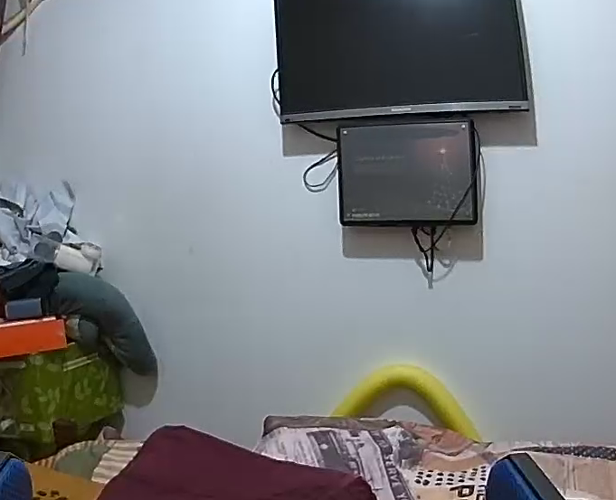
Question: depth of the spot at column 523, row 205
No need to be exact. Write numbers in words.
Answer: Five feet.

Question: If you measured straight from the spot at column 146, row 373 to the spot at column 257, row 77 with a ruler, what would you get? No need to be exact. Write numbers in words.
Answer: Four feet.

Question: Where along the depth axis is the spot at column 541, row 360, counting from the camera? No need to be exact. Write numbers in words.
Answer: Five feet.

